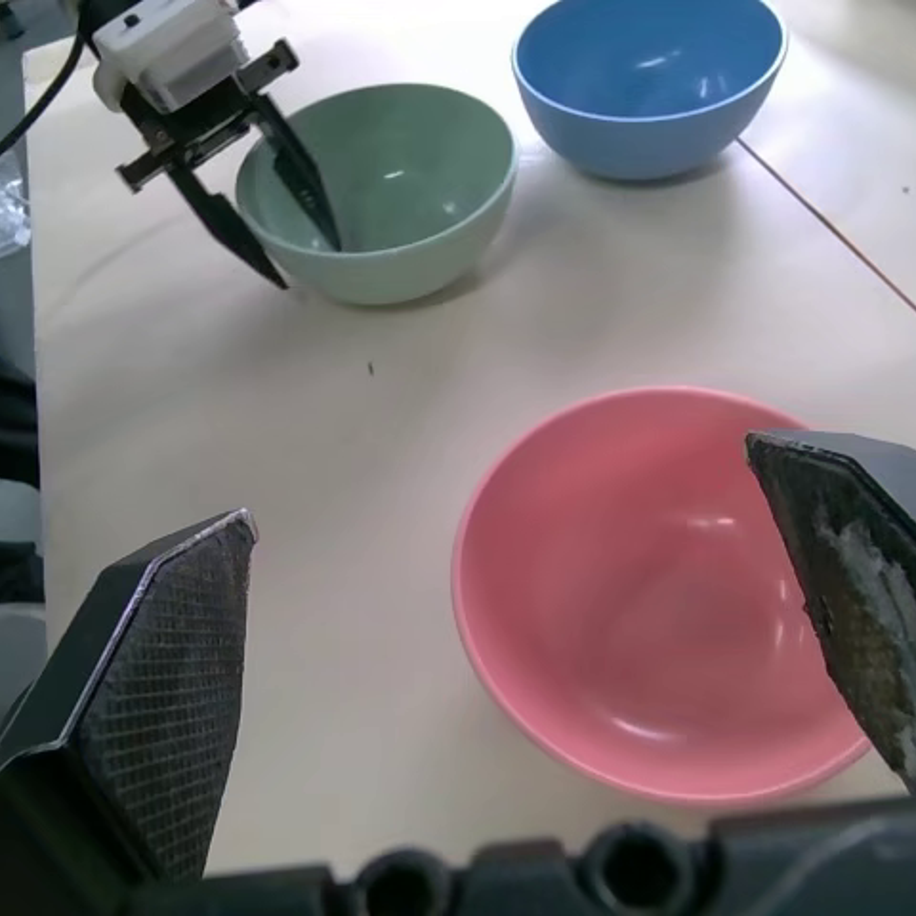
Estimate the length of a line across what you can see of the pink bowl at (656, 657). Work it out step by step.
Actual span: about 12.5 cm
Endpoints: (602, 398), (687, 801)
Apparent span = sqrt((687 - 602)^2 + (801 - 398)^2) = 412 px
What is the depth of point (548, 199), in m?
0.404
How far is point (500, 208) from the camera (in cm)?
33.9
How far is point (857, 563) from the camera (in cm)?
7.5
